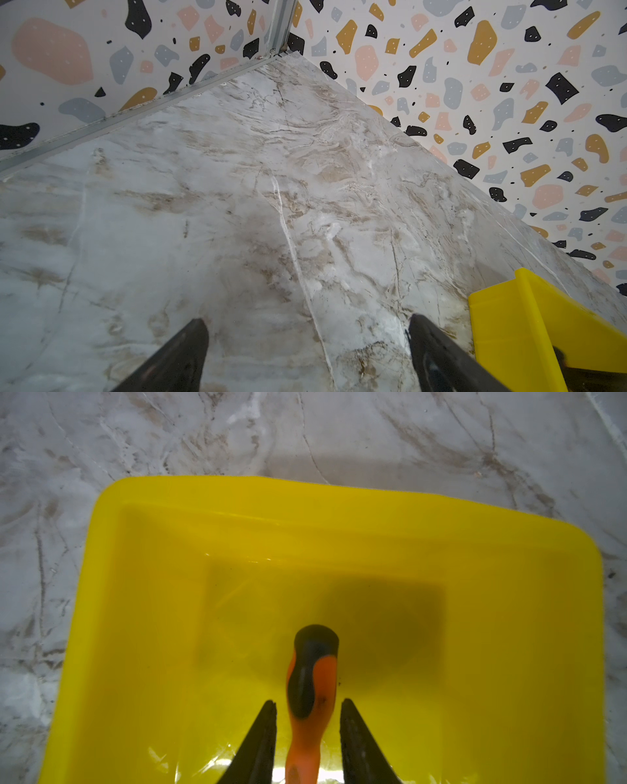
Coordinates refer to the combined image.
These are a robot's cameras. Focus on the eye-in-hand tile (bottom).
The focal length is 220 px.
The range from the camera to the screwdriver near <314, 669> is 8.0 cm.
The lateral offset of the screwdriver near <314, 669> from the gripper fingertips is 0.3 cm right.
To bring the jaws onto the screwdriver near <314, 669> vertically in the wrist view, the gripper should travel 2.6 cm up.
